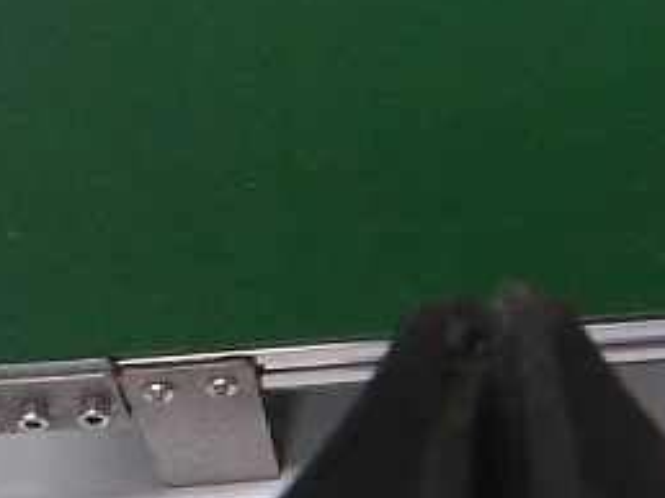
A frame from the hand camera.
> Give an estimate of the distance between the spot at pixel 390,156 and the spot at pixel 130,205. I need it in millimeters. A rough figure will do.
74
> So how far away from us is the spot at pixel 83,347 in this picture? I need it in millimeters. A rough figure will do.
340
> What is the true 3D distance from the spot at pixel 204,125 to the spot at pixel 52,189? I need it in millimeters. A rough figure will do.
45
> how far away is the spot at pixel 204,125 from the camera in this shot
I need it in millimeters. A rough figure will do.
378
> What's the camera's distance to the spot at pixel 52,189? I need it in millimeters. A rough figure will do.
369
> Give the depth of the spot at pixel 130,205 relative to the camera. I need it in millimeters. A rough figure will do.
363
> Camera distance of the spot at pixel 3,42? I need it in millimeters. A rough figure will do.
401
> Estimate, in the real 3D scene, the distance from the spot at pixel 3,42 to the spot at pixel 83,347. I need it in millimeters. A rough figure will do.
114
